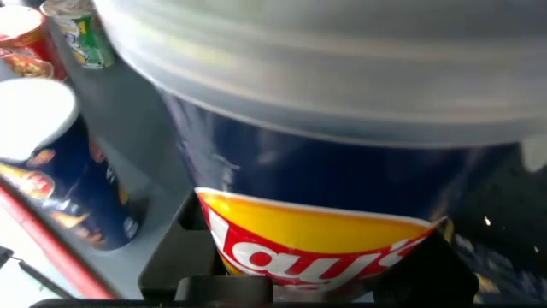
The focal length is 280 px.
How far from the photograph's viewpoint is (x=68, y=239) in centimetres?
34.1

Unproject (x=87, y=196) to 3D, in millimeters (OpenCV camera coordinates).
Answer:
(-165, 38, 247)

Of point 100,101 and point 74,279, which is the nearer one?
point 74,279

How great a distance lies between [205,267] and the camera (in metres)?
0.075

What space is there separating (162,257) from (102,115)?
0.484 metres

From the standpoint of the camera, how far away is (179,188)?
15.53 inches

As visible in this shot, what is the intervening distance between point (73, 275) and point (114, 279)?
0.054m

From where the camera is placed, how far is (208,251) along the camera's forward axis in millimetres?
79

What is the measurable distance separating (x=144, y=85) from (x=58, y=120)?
14.16 inches

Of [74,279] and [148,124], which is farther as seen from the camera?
[148,124]

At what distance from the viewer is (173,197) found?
38.5 cm

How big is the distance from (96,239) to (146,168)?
0.434 ft

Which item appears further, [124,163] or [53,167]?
[124,163]

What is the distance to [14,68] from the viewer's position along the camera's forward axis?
39.7 centimetres

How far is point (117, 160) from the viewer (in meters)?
0.419

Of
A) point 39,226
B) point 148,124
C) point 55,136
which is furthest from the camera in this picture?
point 148,124

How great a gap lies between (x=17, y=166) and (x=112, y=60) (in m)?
0.427

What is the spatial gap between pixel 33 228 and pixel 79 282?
0.326 feet

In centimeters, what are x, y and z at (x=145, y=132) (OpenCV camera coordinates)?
(-20.8, -3.5, 45.7)

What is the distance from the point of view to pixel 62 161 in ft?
0.678

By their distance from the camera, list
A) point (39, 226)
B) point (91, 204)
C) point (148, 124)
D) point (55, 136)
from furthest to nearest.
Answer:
point (148, 124), point (39, 226), point (91, 204), point (55, 136)

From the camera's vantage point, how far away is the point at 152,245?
343mm

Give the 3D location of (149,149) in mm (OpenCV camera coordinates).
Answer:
(-192, -6, 437)
